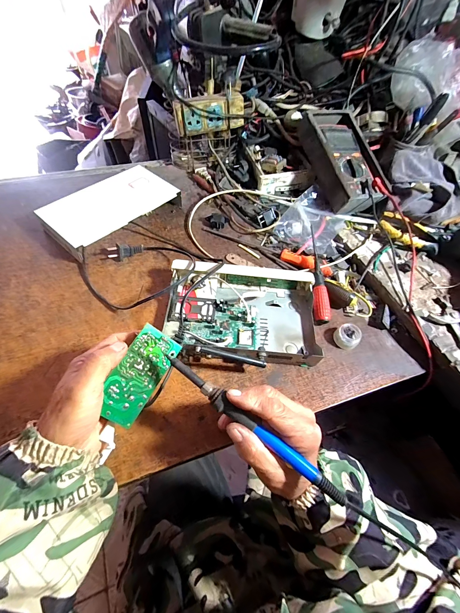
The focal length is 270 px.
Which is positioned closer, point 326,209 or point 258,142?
point 326,209

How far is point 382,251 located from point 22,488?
0.56 meters

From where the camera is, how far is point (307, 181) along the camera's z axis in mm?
594

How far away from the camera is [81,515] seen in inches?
9.70

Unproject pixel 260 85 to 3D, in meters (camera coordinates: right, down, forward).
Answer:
(0.077, -0.549, 0.664)

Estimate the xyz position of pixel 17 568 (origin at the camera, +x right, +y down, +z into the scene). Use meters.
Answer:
(-0.160, 0.197, 0.201)

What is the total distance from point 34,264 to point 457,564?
698 millimetres

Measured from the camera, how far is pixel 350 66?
0.69m

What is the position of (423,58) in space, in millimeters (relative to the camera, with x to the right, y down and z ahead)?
(387, -497, 536)

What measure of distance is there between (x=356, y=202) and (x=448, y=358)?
298 millimetres

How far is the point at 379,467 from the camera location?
3.421 ft

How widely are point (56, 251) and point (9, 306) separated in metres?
0.12

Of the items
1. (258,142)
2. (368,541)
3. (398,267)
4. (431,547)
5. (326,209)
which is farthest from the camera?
(258,142)

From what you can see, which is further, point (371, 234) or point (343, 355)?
point (371, 234)

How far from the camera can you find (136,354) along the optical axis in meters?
0.29

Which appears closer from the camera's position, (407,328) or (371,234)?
(407,328)

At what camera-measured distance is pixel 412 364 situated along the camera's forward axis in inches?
15.45

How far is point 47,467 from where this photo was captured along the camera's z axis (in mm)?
225

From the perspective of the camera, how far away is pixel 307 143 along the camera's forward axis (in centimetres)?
53.6

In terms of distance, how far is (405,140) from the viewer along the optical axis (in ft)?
1.87

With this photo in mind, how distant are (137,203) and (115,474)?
1.402 feet

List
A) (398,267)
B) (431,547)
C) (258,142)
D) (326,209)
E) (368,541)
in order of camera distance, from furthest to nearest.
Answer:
(258,142) → (326,209) → (398,267) → (431,547) → (368,541)

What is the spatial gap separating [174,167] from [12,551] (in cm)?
67.0
